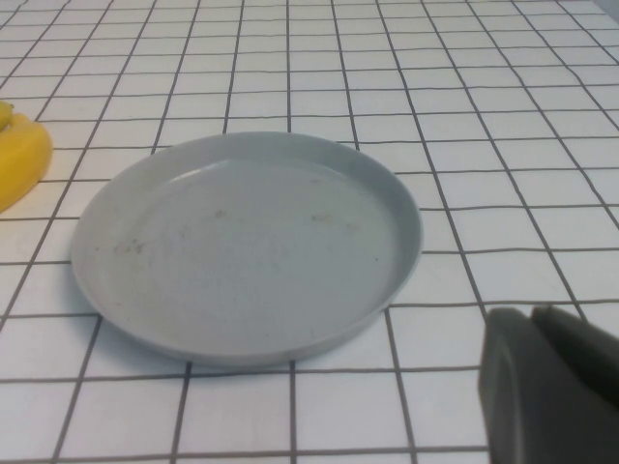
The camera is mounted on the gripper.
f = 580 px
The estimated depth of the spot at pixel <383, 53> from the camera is fifty-five centimetres.
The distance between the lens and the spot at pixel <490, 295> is thirty-two centimetres.
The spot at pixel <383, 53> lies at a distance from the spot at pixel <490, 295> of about thirty-one centimetres.
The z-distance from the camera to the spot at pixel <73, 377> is twenty-eight centimetres.
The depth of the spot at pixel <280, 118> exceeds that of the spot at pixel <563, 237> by eleven centimetres.
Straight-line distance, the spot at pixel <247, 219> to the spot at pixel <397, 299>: eleven centimetres.
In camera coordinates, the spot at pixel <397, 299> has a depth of thirty-one centimetres.
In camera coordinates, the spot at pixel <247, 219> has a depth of thirty-six centimetres.
